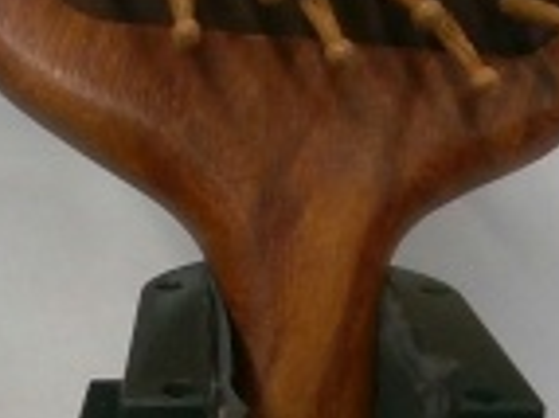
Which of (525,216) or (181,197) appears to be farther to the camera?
(525,216)

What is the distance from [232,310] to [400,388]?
17 mm

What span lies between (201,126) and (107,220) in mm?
172

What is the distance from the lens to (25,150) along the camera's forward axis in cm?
26.1

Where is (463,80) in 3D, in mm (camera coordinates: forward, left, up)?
(83, -17, 12)

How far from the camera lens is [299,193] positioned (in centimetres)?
7.9

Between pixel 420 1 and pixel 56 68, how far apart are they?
3.4cm

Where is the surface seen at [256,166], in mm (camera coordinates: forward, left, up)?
(79, 2, 4)

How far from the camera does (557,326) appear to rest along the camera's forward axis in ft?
0.769

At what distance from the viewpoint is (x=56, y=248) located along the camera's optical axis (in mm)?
237

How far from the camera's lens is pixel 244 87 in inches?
3.16

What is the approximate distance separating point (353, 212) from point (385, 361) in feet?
0.045

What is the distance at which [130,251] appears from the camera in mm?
239

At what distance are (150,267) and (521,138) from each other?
0.164 m

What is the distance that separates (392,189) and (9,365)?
0.160 m

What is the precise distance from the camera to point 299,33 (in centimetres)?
8.2

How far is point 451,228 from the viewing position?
254 mm

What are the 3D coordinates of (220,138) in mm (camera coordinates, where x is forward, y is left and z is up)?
(79, 6, 6)

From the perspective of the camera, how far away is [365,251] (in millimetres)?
79
